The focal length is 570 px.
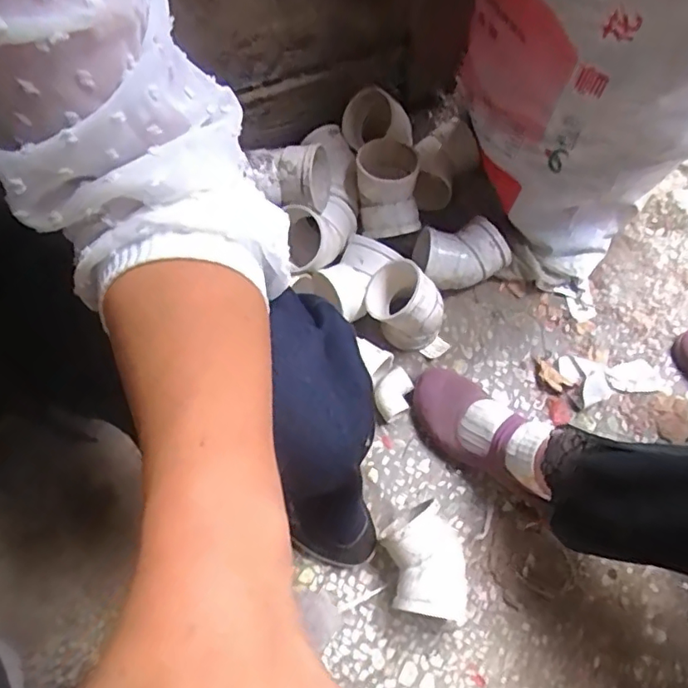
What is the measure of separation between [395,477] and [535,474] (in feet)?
0.60

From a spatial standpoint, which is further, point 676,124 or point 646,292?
point 646,292

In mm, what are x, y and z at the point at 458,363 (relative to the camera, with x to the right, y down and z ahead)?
(156, 27, 778)

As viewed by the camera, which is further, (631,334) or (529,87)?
(631,334)

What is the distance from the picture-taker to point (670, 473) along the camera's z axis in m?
0.48

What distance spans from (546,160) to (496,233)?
0.365 ft

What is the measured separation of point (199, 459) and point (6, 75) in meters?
0.16

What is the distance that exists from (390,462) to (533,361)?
0.807 feet

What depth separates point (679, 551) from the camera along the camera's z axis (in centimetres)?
47.9

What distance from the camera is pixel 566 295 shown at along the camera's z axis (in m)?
0.82

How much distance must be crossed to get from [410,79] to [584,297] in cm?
40.7

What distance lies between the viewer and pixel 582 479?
546mm

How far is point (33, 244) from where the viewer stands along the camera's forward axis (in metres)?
0.44

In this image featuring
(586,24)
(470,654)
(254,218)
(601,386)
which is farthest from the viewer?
(601,386)

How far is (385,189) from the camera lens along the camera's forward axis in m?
0.74

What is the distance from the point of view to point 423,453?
73.5 cm

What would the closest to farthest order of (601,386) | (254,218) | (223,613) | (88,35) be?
1. (223,613)
2. (88,35)
3. (254,218)
4. (601,386)

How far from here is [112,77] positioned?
0.22 m

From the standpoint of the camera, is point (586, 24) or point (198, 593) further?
point (586, 24)

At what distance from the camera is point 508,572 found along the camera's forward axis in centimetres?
68.8

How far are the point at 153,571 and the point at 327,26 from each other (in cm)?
68.2

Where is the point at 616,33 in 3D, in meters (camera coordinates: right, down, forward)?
(0.258, -0.295, 0.540)

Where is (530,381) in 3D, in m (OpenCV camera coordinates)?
(0.254, 0.051, 0.775)
